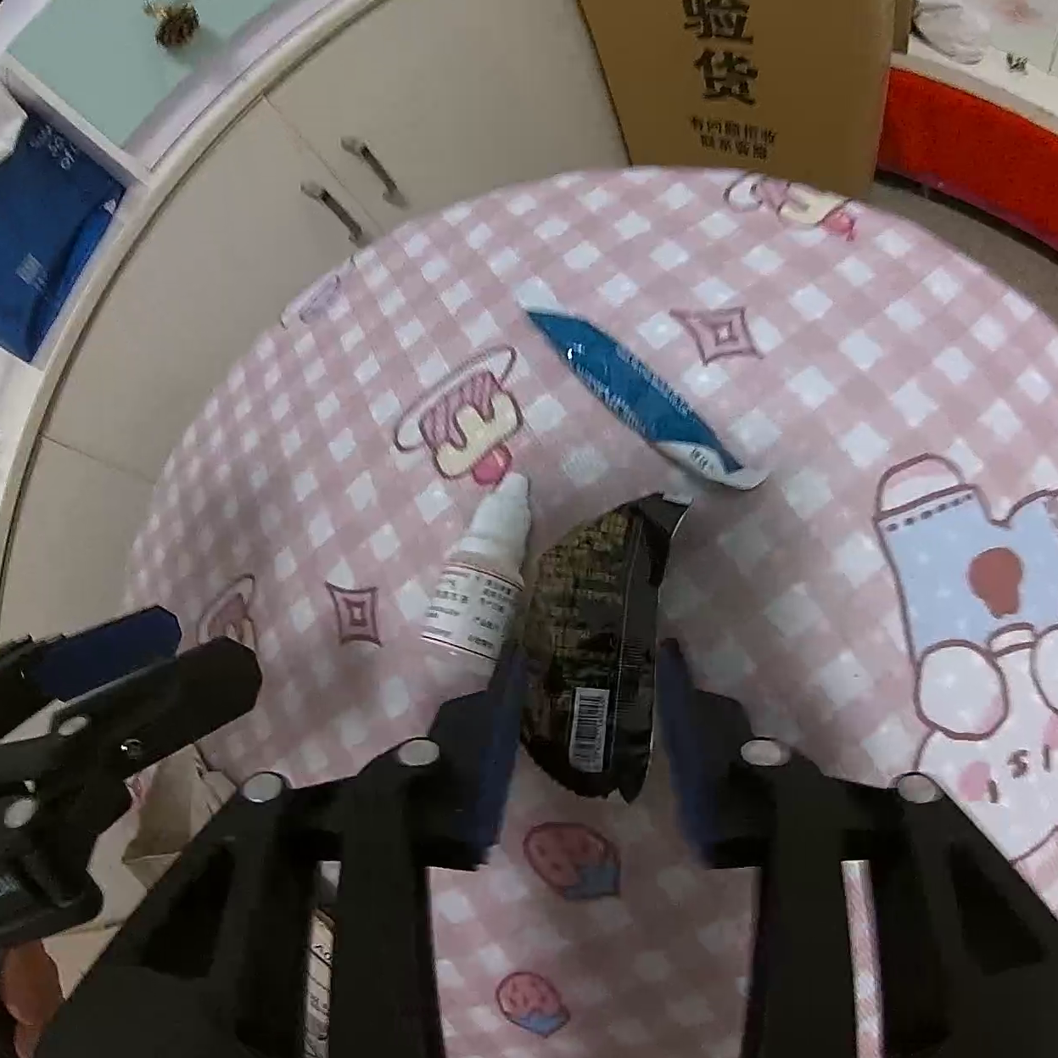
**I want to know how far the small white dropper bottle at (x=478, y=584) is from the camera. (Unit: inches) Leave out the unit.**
5

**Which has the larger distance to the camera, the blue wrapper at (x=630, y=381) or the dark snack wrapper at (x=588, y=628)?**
blue wrapper

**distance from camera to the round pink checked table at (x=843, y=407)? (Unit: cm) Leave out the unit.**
14

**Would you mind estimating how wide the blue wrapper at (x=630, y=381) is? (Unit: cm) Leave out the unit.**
2

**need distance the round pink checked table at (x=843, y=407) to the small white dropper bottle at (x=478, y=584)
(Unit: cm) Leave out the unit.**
12

